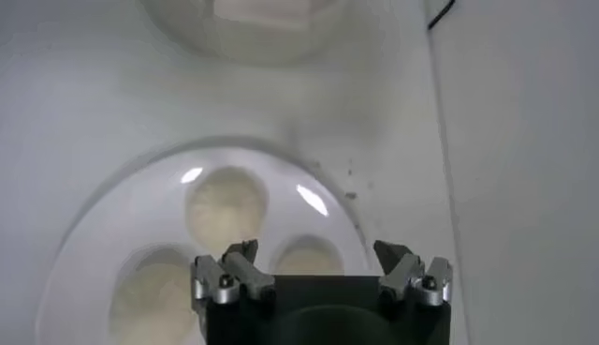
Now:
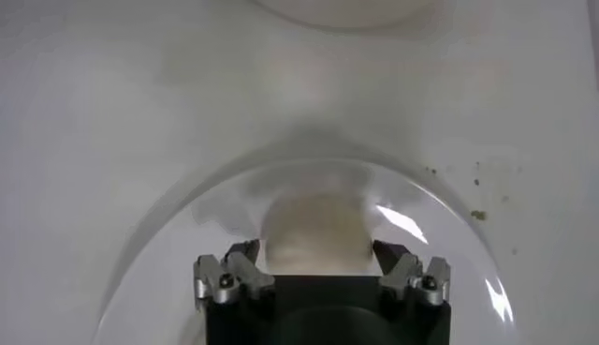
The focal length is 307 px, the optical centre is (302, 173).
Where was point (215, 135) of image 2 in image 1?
[156, 132]
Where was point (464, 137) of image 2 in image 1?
[342, 141]
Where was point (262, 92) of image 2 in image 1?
[193, 103]
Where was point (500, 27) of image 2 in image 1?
[370, 67]
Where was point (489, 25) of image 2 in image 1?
[363, 65]
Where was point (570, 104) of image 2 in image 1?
[419, 122]
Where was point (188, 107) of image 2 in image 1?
[137, 111]
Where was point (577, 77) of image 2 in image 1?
[425, 104]
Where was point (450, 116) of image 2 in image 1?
[332, 126]
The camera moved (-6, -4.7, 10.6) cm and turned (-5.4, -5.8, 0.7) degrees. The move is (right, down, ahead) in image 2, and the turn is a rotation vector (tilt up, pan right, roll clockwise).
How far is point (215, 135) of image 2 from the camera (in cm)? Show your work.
Match in image 1: (156, 132)
Lens distortion: small
Corrected for the turn = (156, 132) rotated by (5.4, 5.8, -0.7) degrees = (190, 106)
Shift in y = 106 - 135 = -29 px
Pixels from centre = 106 - 173 = -67 px
Depth = (focal length * move down - pixels from centre * move ahead) / shift = (307 * (-4.7) - (-67) * 10.6) / (-29) = (-1442.9 - (-710.2)) / (-29) = -732.7 / (-29) = 25.3 cm
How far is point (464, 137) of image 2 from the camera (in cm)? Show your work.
Match in image 1: (342, 141)
Lens distortion: small
Corrected for the turn = (342, 141) rotated by (5.4, 5.8, -0.7) degrees = (374, 110)
Shift in x = 374 - 464 = -90 px
Pixels from centre = 374 - 302 = 72 px
Depth = (focal length * move right - pixels from centre * move ahead) / shift = (307 * (-6) - 72 * 10.6) / (-90) = (-1842 - 763.2) / (-90) = -2605.2 / (-90) = 28.9 cm
